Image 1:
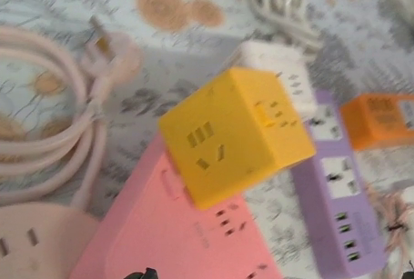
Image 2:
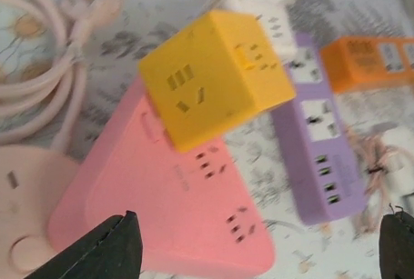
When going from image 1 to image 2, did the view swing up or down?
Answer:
Down.
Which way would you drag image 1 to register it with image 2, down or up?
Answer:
Up.
